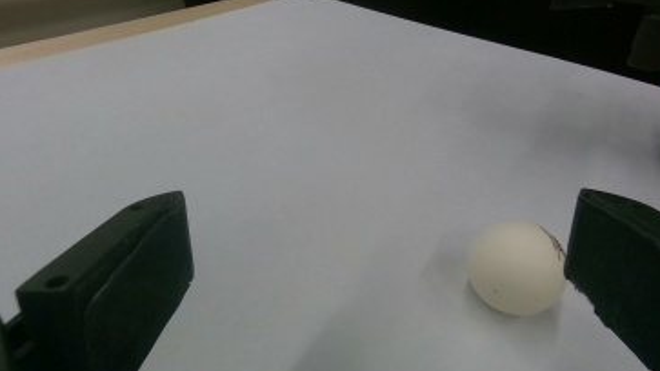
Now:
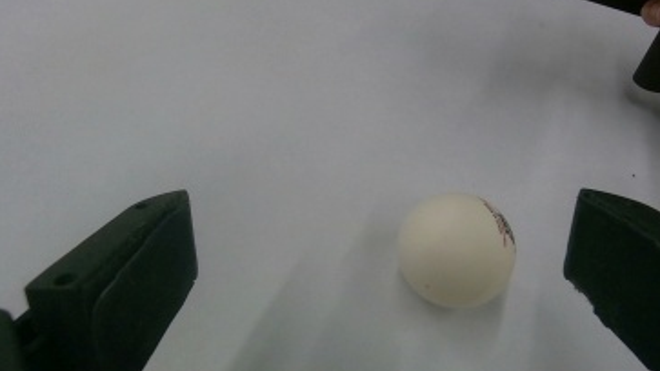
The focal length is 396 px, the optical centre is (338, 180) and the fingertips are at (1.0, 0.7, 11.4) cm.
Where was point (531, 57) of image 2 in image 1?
[571, 121]
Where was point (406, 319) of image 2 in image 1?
[474, 324]
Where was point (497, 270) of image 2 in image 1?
[554, 278]
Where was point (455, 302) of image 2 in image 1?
[519, 306]
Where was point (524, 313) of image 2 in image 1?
[577, 327]
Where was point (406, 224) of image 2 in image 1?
[473, 245]
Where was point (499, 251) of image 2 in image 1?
[555, 264]
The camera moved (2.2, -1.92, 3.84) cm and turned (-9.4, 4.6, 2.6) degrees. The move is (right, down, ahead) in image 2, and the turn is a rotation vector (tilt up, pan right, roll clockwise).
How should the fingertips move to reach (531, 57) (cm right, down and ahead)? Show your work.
Match in image 1: (571, 121)
Lens distortion: small, but there's too little parallax to triangulate reliably
Depth by eye ≈ 28.4 cm
Right of the camera ≈ 14.0 cm
Down from the camera ≈ -8.9 cm
From the fingertips = (right, down, depth) - fingertips = (14.0, -8.9, 28.4) - (1.0, 0.7, 11.4) = (13.0, -9.6, 17.0) cm
Would the fingertips close on that exact spot? no
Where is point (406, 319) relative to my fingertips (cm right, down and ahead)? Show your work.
Match in image 1: (474, 324)
Lens distortion: small
With the camera's turn undone = (474, 324) rotated by (9.4, -4.6, -2.6) degrees = (439, 246)
Shift in y = 246 - 319 = -73 px
Pixels from centre = 246 - 180 = 66 px
Depth = (focal length × move down - pixels from centre × move ahead) / shift = (396 × (-1.92) - 66 × 3.84) / (-73) = (-760.32 - 253.44) / (-73) = -1013.76 / (-73) = 13.9 cm
Right of the camera = (x - centre x) × depth / focal length = (406 - 338) × 13.9 / 396 = 2.4 cm
Down from the camera = (y - centre y) × depth / focal length = (319 - 180) × 13.9 / 396 = 4.9 cm
From the fingertips = (right, down, depth) - fingertips = (2.4, 4.9, 13.9) - (1.0, 0.7, 11.4) = (1.4, 4.2, 2.5) cm
Would the fingertips close on that exact spot? no
